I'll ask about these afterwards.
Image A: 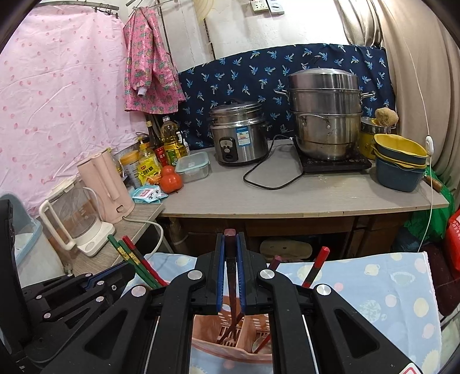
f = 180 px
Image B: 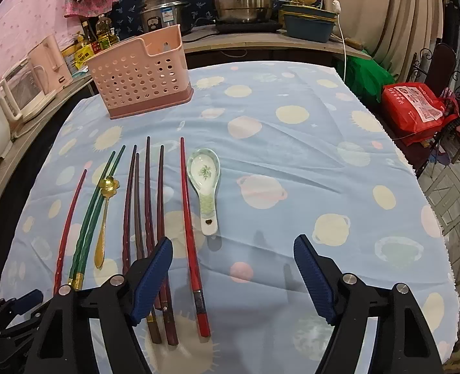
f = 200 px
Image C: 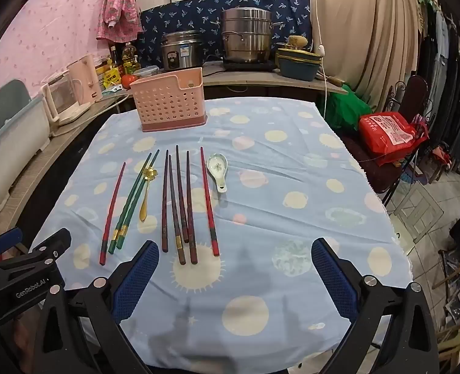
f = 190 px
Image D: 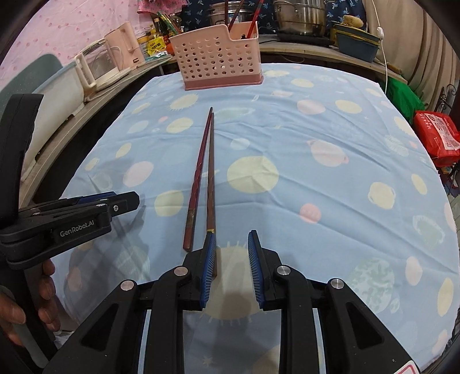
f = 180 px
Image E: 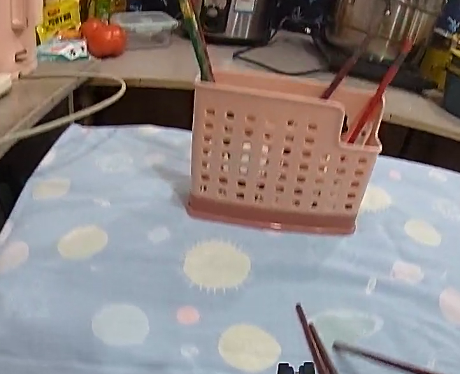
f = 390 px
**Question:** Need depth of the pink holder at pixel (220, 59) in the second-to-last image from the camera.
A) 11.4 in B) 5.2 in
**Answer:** A

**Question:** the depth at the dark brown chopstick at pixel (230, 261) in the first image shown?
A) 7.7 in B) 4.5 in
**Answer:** B

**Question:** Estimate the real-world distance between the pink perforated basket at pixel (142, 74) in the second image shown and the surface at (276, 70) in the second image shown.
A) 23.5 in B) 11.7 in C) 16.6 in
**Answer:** B

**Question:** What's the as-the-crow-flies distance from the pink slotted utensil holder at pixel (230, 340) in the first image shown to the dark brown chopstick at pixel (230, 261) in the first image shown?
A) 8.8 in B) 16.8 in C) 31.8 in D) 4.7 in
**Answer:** A

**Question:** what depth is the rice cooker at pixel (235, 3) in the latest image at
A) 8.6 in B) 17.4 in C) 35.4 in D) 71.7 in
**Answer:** C

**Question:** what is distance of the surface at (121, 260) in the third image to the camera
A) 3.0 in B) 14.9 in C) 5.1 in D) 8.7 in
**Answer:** D

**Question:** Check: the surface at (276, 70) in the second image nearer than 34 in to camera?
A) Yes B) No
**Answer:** A

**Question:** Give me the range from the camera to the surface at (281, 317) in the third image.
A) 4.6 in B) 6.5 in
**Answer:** B

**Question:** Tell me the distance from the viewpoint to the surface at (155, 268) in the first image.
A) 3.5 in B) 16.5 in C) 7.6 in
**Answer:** B

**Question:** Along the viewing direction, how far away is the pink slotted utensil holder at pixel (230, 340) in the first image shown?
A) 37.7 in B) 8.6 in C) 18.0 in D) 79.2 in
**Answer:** B

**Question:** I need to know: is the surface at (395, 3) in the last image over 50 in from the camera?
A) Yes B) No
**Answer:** B

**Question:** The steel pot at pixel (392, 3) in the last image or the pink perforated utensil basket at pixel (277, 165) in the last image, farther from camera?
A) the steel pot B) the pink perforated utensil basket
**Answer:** A

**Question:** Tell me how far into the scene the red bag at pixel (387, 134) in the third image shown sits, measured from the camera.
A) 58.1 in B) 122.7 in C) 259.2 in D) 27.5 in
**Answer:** D

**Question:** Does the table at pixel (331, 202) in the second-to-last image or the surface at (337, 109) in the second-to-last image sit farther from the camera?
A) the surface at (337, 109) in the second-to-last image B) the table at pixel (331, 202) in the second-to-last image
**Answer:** A

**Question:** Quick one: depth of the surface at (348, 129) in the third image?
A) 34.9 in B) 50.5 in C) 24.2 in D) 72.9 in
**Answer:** A

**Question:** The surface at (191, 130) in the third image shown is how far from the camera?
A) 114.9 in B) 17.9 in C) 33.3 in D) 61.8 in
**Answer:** B

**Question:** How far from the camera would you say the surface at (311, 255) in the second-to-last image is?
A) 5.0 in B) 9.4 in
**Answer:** A

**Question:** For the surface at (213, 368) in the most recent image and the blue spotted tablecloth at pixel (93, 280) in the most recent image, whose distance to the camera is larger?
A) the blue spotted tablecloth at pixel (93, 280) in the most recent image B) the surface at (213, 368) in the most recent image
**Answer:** A

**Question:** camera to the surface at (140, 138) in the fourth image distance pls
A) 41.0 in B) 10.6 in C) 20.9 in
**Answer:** B

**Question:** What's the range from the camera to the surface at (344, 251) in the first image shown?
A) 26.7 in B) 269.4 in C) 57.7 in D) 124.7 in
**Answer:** A

